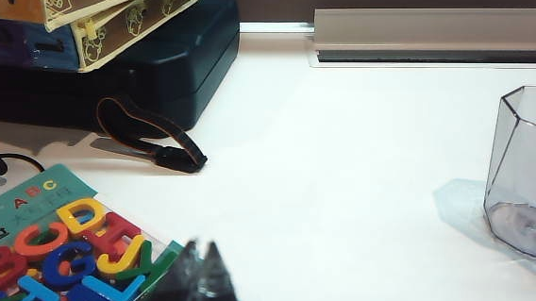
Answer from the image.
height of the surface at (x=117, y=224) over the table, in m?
0.041 m

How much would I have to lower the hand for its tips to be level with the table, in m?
0.168 m

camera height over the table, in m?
0.244 m

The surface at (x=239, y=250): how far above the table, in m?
0.000 m

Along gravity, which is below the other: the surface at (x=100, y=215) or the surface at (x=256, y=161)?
The surface at (x=256, y=161)

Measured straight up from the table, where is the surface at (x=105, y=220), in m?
0.041 m

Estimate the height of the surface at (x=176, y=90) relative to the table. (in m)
0.053 m

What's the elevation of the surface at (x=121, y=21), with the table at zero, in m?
0.117 m

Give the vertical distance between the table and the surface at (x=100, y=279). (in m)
0.040 m

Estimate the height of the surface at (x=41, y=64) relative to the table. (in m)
0.091 m

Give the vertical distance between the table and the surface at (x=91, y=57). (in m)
0.100 m

